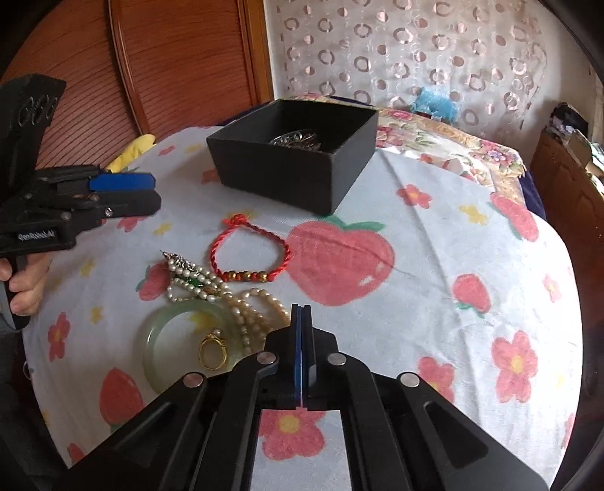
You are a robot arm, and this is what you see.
**Question:** Compute the depth of the spot at pixel x=403, y=173 in camera coordinates.
a: 558 millimeters b: 352 millimeters c: 222 millimeters d: 886 millimeters
**Answer:** c

**Question:** Which one is more in the foreground, the spot at pixel x=409, y=287 or the spot at pixel x=229, y=141?
a: the spot at pixel x=409, y=287 b: the spot at pixel x=229, y=141
**Answer:** a

**Question:** Give me the range from the camera to the spot at pixel x=466, y=379.
a: 98 millimeters b: 57 millimeters
**Answer:** a

